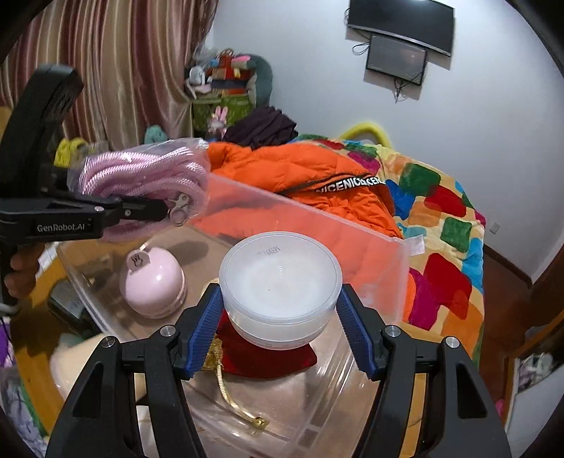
- Camera distance of the colourful quilt at <433, 207>? Answer in cm. Roughly is fine. Leave out the unit.
= 55
- The round white container at <281, 282> less wide than 4 cm? True or false?
= False.
- What is the depth value of the round white container at <281, 282>? Answer in cm. Roughly is fine. Leave out the unit.
= 11
- What depth does the camera see the red velvet pouch at <243, 358> at? Answer in cm. Roughly is fine. Leave out the unit.
= 13
